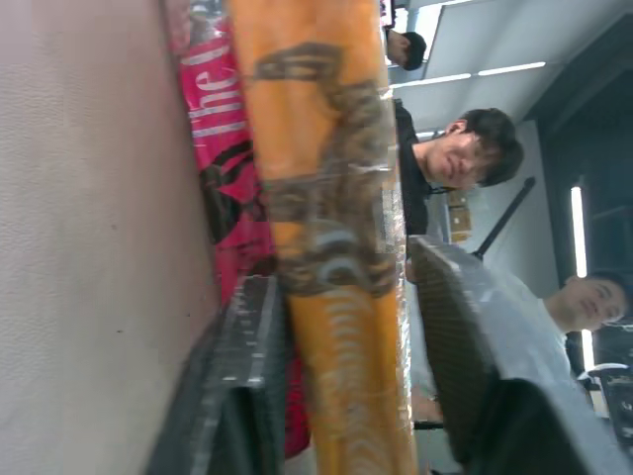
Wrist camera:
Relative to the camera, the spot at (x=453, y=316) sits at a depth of 7 cm.
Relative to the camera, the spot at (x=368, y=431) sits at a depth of 9 cm.
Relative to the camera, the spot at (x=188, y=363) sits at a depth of 6 cm.
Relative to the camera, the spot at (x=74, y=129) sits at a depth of 9 cm.
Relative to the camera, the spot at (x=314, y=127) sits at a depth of 7 cm.
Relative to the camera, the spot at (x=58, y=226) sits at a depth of 8 cm.
